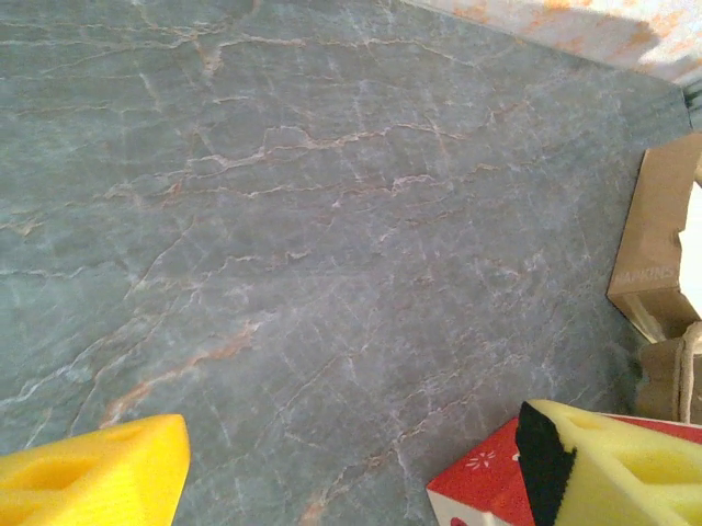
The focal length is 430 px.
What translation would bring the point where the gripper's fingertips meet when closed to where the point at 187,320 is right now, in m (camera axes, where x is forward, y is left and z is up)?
(0.125, 0.082, 0.006)

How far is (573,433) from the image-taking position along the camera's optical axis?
0.073 meters

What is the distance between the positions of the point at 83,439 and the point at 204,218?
0.167 m

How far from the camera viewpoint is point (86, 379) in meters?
0.194

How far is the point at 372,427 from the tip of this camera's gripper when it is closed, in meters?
0.174

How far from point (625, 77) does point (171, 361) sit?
55.2cm

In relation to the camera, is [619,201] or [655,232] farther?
[619,201]

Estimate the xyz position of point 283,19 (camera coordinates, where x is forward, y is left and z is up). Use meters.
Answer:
(0.281, 0.041, 0.161)

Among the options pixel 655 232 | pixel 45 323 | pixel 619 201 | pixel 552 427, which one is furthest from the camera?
pixel 619 201

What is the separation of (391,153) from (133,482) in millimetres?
265

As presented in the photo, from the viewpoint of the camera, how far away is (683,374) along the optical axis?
31.6 centimetres

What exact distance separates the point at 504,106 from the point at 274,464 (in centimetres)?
33.1

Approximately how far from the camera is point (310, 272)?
256mm

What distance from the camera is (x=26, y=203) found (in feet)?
0.642

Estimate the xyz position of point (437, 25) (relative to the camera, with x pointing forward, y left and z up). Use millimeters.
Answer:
(350, -75, 195)

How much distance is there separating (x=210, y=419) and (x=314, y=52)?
0.236 metres

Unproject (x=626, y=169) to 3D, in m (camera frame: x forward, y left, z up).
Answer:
(0.447, -0.294, 0.099)

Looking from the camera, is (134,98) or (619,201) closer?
(134,98)

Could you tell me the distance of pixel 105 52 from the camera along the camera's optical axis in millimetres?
224

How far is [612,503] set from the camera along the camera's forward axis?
0.061m

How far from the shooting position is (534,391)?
0.323 metres

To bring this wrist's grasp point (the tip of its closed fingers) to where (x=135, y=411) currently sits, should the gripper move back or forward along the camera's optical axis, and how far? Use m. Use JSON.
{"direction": "forward", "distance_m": 0.107}

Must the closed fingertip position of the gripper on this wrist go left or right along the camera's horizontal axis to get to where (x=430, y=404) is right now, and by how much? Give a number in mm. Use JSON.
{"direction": "right", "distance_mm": 53}

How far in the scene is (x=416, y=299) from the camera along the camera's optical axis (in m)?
0.287

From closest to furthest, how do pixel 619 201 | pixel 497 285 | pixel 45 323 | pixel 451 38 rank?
pixel 45 323, pixel 497 285, pixel 451 38, pixel 619 201

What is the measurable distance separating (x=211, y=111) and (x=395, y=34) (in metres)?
0.166
